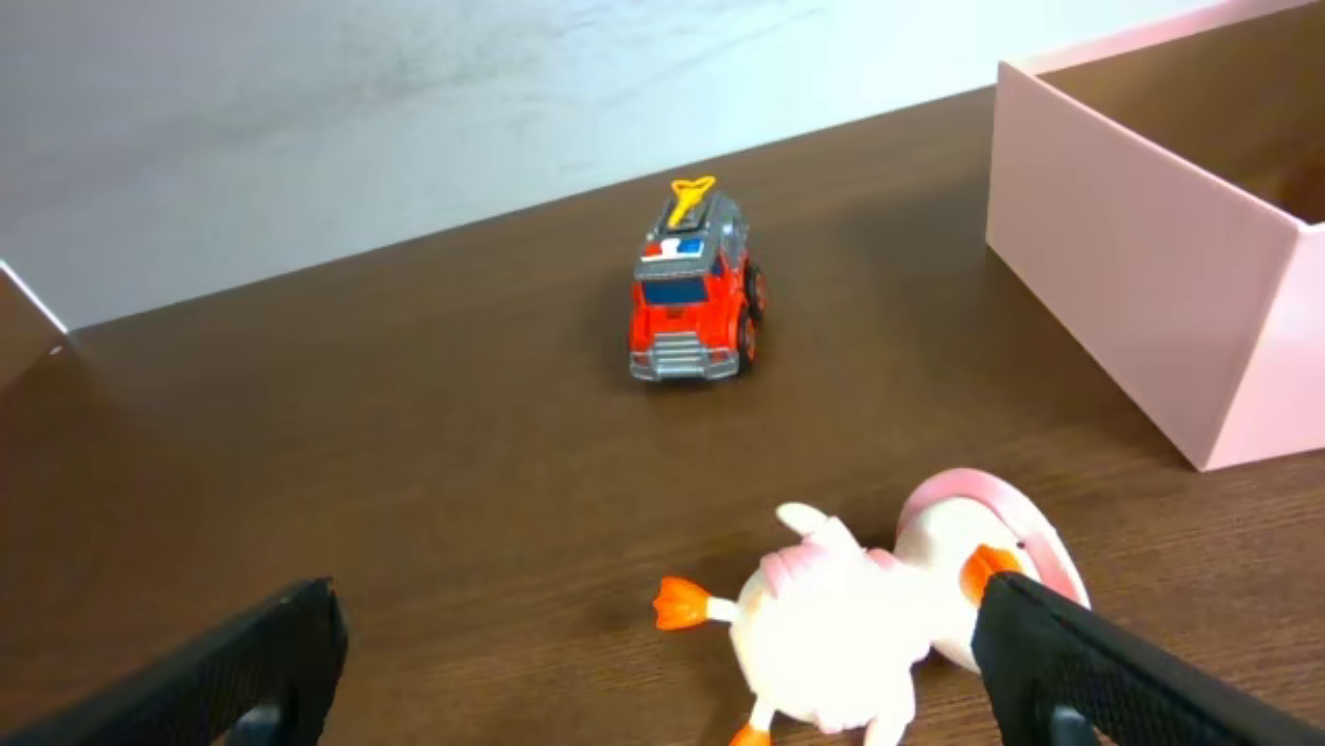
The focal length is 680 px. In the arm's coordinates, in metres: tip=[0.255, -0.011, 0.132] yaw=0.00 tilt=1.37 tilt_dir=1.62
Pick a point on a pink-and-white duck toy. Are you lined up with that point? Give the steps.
Pink-and-white duck toy: at (843, 610)
Spot straight below the gripper: below the picture
Offset right in the picture ≈ 0.031 m
Offset up in the picture ≈ 0.055 m
Picture right, in the arm's axes = (cos(yaw), sin(yaw)) = (cos(0.00), sin(0.00)) = (1.000, 0.000)
Picture up, in the arm's axes = (-sin(yaw), cos(yaw)) = (0.000, 1.000)
Move = offset right × picture right + offset up × picture up = 0.031 × (1.000, 0.000) + 0.055 × (0.000, 1.000) = (0.031, 0.055) m
Goal = tip + move = (0.255, -0.011) + (0.031, 0.055) = (0.286, 0.044) m
Length of the move = √(0.031² + 0.055²) = 0.063 m
Lined up (within 0.02 m)? 0.063 ≥ 0.02, so no
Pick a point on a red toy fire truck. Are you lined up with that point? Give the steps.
Red toy fire truck: at (700, 293)
Spot straight below the gripper: below the picture
Offset right in the picture ≈ -0.002 m
Offset up in the picture ≈ 0.224 m
Picture right, in the arm's axes = (cos(yaw), sin(yaw)) = (cos(0.00), sin(0.00)) = (1.000, 0.000)
Picture up, in the arm's axes = (-sin(yaw), cos(yaw)) = (0.000, 1.000)
Move = offset right × picture right + offset up × picture up = -0.002 × (1.000, 0.000) + 0.224 × (0.000, 1.000) = (-0.002, 0.224) m
Goal = tip + move = (0.255, -0.011) + (-0.002, 0.224) = (0.253, 0.213) m
Length of the move = √((-0.002)² + 0.224²) = 0.224 m
Lined up (within 0.02 m)? 0.224 ≥ 0.02, so no
